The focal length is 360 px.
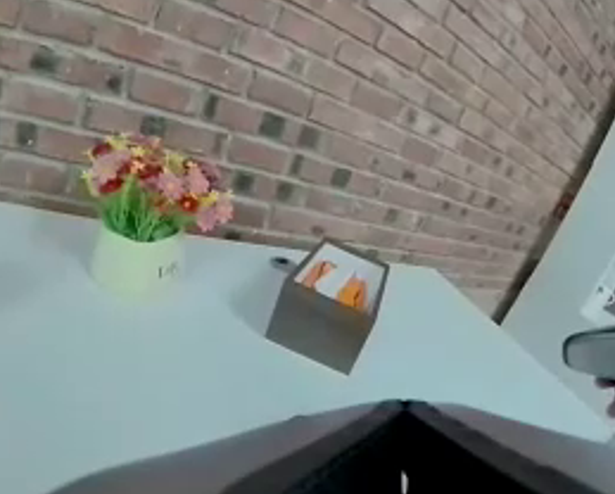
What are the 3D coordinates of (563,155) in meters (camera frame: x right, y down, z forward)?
(0.914, -0.336, 1.049)

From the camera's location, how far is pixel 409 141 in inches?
30.56

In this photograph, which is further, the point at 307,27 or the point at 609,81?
the point at 609,81

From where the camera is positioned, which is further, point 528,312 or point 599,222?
point 528,312

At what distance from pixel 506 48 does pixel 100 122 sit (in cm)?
89.5

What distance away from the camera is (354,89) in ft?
2.189

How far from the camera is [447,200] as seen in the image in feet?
3.032

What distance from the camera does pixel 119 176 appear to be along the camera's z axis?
0.400 meters

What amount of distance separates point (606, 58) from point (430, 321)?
1.151 metres

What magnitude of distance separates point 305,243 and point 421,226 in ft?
1.107

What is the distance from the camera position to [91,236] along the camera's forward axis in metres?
0.562

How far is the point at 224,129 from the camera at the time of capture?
626 mm

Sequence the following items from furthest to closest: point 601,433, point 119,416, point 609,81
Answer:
point 609,81 > point 601,433 > point 119,416

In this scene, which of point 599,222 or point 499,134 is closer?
point 499,134

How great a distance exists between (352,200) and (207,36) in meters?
0.445

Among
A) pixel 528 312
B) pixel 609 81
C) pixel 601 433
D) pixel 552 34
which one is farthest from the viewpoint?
pixel 528 312

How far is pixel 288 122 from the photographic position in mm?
659

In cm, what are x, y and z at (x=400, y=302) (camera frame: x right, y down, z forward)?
(19.0, 11.9, 72.7)

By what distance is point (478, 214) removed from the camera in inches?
39.79

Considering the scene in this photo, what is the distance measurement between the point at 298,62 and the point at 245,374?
0.511m

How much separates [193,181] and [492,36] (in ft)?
2.473

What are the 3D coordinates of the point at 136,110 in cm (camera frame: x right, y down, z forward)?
(-28.3, -21.3, 55.8)

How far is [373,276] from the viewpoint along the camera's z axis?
0.597 meters
